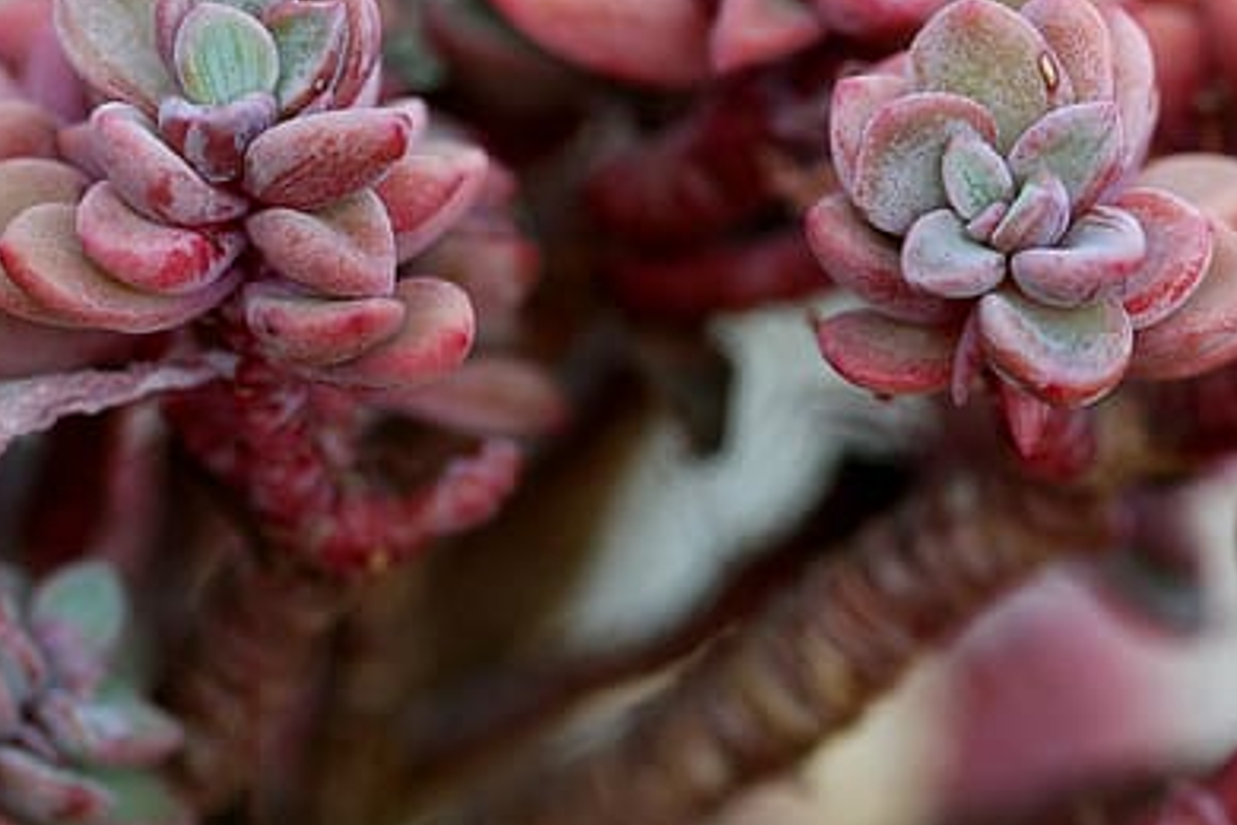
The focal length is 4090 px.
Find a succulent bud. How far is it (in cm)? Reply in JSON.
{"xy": [1022, 220], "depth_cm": 20.8}
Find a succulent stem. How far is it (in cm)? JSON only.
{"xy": [731, 718], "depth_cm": 24.8}
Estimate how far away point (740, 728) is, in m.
0.248
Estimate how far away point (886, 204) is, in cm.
21.1
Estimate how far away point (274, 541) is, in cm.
22.9
